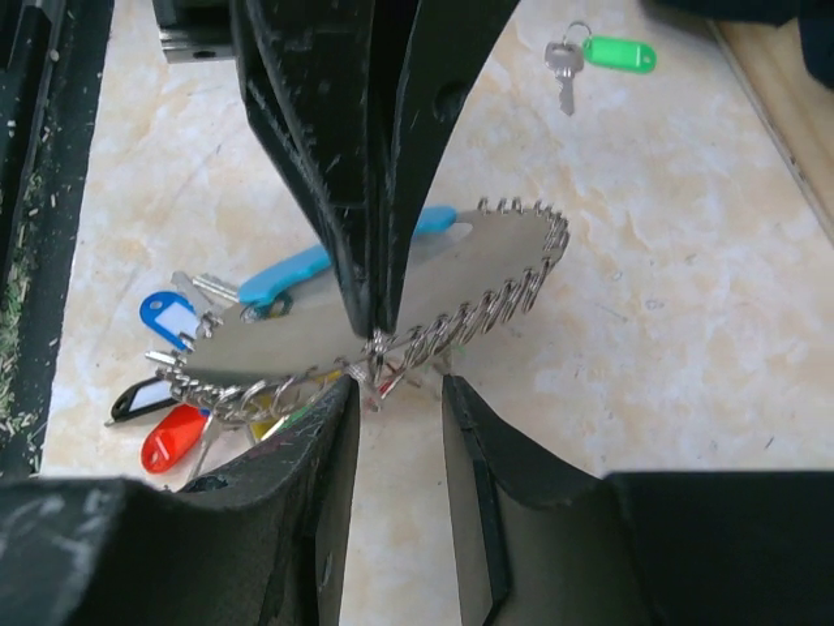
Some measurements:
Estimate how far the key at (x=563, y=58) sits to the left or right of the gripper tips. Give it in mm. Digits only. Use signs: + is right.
98

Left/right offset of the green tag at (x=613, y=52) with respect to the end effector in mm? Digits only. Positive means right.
130

